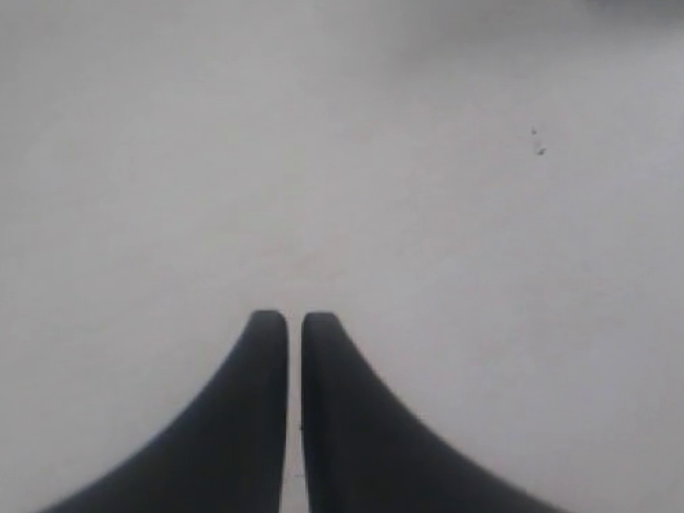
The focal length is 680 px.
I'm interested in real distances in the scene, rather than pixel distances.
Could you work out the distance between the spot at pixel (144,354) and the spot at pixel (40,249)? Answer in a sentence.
That's roughly 5.5 cm.
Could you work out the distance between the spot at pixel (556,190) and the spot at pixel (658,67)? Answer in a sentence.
That's roughly 7.8 cm.
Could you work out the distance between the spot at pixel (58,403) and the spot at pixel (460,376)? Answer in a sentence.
That's roughly 15.0 cm.
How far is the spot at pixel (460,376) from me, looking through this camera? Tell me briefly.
Somewhere near 27.0 cm.
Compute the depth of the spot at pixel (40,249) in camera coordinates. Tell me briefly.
Close to 24.8 cm.
